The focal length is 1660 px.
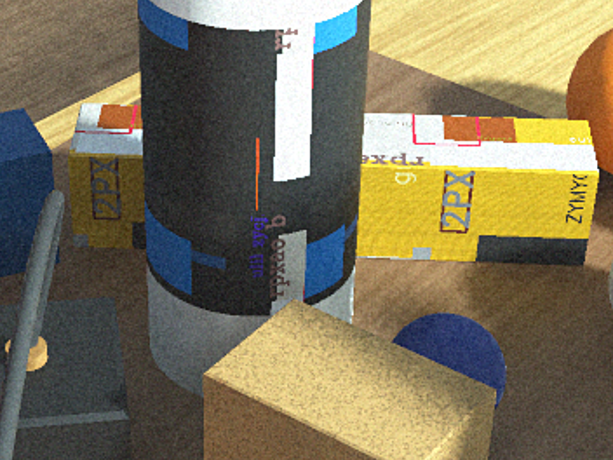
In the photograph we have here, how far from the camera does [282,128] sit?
528mm

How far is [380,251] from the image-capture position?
0.665 m

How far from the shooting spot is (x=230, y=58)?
20.18 inches

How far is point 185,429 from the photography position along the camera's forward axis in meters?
0.580
